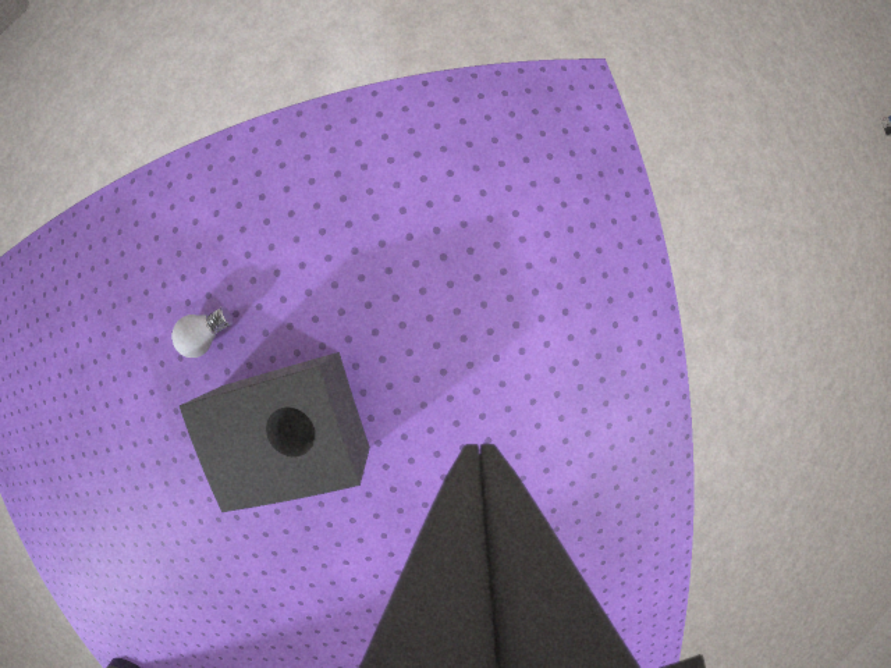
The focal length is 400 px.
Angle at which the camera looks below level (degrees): 83°
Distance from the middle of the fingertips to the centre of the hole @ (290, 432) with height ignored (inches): 3.5 in
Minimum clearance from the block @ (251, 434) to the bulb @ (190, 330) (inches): 0.9 in
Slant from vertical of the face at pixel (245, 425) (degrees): 90°
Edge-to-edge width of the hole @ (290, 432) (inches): 1.1 in
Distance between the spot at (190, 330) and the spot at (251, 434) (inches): 3.3 in
